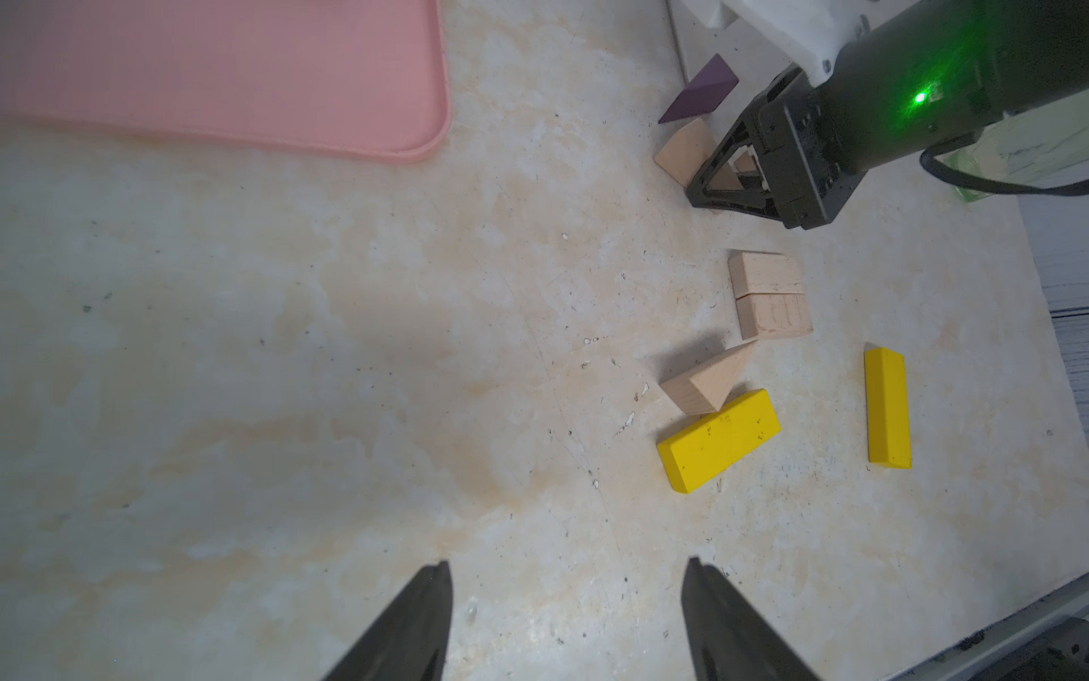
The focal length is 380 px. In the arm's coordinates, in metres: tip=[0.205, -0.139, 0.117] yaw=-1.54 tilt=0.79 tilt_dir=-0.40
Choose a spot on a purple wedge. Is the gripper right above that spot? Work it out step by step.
Purple wedge: at (700, 91)
Going straight down, the gripper lands at: (468, 507)
Gap right in the image ~ 0.149 m
Gap up in the image ~ 0.265 m
Image right, in the arm's axes = (cos(yaw), sin(yaw)) = (cos(-1.54), sin(-1.54)) = (0.031, -1.000)
Image up, in the arm's axes = (-sin(yaw), cos(yaw)) = (1.000, 0.031)
Move = gap right * image right + gap up * image up = 0.149 * (0.031, -1.000) + 0.265 * (1.000, 0.031) = (0.270, -0.141) m
New position = tip + move = (0.205, -0.139) + (0.270, -0.141) = (0.475, -0.280) m
Length of the move = sqrt(0.270**2 + (-0.141)**2) = 0.305 m
Lined up (within 0.02 m)? 0.305 >= 0.02, so no
